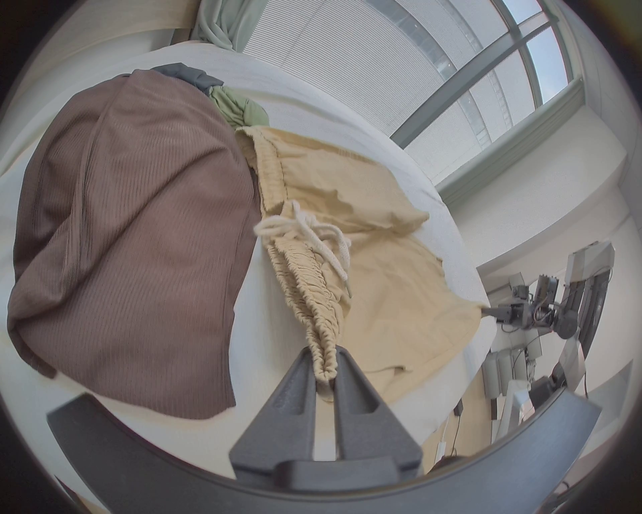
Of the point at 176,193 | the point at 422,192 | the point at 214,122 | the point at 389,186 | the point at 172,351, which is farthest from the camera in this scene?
the point at 422,192

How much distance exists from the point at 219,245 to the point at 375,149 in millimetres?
687

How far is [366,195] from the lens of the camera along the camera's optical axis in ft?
1.008

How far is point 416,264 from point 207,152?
0.386 meters

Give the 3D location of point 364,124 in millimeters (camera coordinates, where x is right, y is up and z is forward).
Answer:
(237, 728, 790)

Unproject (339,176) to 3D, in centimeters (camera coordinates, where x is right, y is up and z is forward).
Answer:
(3.3, 14.2, 28.7)

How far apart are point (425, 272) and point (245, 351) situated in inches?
14.28

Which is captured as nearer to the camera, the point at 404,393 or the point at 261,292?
the point at 261,292

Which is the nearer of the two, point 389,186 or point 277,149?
point 277,149

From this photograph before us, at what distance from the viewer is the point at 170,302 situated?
0.087 metres

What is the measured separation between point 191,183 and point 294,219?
3.81 inches

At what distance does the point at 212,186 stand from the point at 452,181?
2015mm

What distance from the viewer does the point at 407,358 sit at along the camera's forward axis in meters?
0.189

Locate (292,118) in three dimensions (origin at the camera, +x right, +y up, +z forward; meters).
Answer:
(-0.068, 0.327, 0.339)

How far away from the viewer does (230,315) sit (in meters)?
0.119

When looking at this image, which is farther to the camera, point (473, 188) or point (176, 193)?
point (473, 188)

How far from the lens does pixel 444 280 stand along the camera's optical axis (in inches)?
15.80

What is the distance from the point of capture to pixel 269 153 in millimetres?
188

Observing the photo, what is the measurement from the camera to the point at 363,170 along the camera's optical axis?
37.9cm

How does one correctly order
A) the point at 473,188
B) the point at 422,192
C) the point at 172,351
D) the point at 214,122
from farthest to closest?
1. the point at 473,188
2. the point at 422,192
3. the point at 214,122
4. the point at 172,351

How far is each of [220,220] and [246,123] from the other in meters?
0.187

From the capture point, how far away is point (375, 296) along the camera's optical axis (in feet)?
0.696

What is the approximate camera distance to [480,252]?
145.1 centimetres
